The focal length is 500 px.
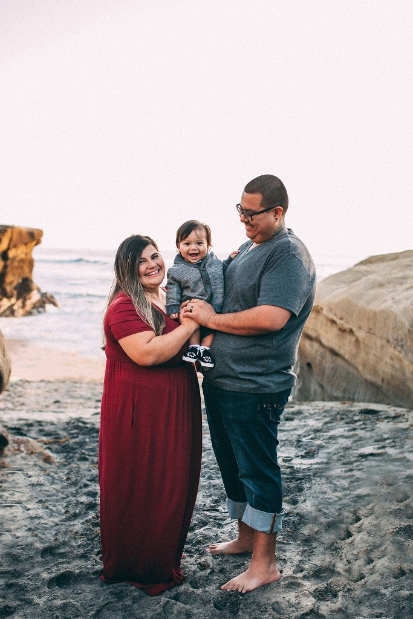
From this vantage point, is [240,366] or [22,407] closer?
[240,366]

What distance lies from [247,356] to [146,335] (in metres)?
0.54

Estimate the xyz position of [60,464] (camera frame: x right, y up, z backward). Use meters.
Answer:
(-1.34, -1.42, -4.58)

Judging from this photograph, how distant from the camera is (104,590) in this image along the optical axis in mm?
2706

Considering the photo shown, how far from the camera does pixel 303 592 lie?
262 cm

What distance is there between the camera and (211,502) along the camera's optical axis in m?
3.81

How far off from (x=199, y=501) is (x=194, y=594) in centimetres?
117

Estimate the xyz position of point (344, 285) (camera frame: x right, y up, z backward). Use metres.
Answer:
(1.80, 0.32, -6.51)

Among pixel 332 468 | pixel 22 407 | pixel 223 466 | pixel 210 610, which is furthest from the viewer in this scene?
pixel 22 407

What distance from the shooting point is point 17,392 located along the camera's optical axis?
26.1 ft

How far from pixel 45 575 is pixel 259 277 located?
2.09 metres

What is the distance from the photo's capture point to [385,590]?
2536 millimetres

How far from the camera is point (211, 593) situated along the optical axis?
2675mm

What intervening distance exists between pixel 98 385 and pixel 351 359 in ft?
15.9

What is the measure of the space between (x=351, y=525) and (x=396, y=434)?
1453 mm

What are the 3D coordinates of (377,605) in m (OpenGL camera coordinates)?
(0.83, -1.44, -2.44)

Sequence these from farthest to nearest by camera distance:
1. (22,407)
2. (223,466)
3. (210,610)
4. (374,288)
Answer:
(22,407), (374,288), (223,466), (210,610)

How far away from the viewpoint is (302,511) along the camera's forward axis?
3.45 meters

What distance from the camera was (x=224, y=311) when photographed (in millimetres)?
2821

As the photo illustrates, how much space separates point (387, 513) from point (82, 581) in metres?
1.89

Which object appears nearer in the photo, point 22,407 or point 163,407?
point 163,407

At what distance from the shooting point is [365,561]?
2.80 meters

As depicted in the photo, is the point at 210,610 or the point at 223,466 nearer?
the point at 210,610
